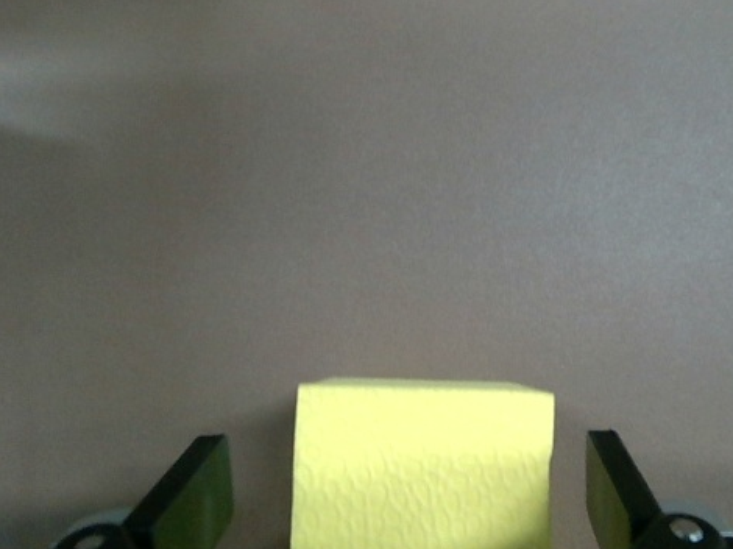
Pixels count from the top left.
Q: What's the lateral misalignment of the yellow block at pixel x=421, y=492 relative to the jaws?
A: 4 millimetres right
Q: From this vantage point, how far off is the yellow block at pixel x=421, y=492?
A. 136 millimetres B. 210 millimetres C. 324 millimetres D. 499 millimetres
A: A. 136 millimetres
